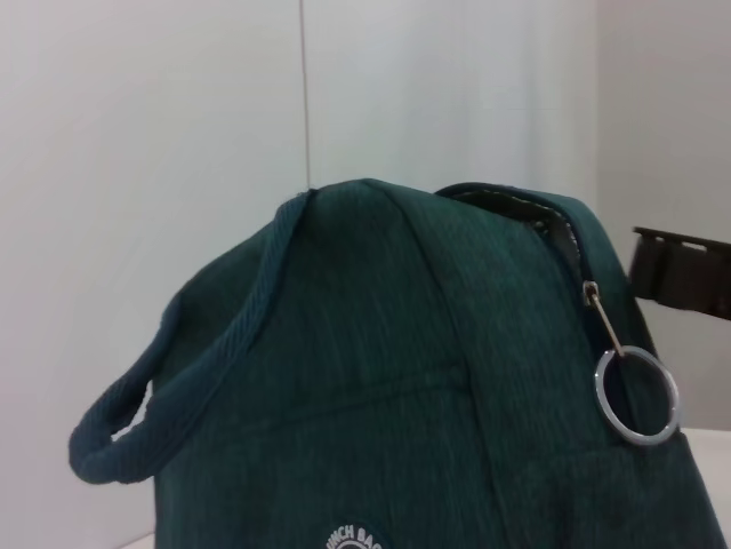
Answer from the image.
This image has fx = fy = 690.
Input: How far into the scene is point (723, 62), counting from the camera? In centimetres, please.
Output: About 148.2 centimetres.
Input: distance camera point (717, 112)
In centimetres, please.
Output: About 149.2 centimetres.
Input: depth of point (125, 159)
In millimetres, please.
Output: About 479 millimetres.
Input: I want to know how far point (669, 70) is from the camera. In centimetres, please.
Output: About 152.9 centimetres.
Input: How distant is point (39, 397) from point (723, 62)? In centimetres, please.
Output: About 152.4 centimetres.
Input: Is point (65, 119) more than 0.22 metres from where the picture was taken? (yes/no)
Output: Yes.
